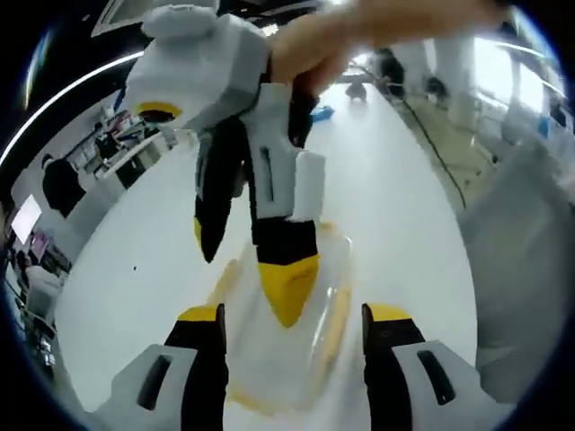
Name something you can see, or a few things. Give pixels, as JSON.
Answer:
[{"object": "clear plastic food container", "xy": [287, 359]}]

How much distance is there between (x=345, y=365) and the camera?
0.144 m

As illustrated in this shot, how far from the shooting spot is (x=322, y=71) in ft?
0.327

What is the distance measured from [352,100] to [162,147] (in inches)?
112.62

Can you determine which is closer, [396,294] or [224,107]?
[224,107]

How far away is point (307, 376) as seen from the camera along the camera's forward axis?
14.3cm

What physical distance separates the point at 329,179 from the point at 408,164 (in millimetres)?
188

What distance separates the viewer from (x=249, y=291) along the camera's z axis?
23.0 cm

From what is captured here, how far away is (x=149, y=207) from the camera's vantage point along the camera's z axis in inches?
18.11

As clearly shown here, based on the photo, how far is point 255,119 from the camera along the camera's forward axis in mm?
81

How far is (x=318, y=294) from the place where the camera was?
211 mm

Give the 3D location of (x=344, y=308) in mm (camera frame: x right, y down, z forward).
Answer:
(58, 105, 192)

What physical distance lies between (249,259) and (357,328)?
6.84 inches

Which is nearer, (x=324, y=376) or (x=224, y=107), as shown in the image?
(x=224, y=107)

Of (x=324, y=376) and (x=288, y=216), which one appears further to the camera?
(x=324, y=376)

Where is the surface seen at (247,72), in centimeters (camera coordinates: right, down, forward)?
(-1.9, -6.1, 6.3)

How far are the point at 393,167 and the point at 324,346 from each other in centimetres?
35.5

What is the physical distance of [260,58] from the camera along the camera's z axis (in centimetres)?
6.4
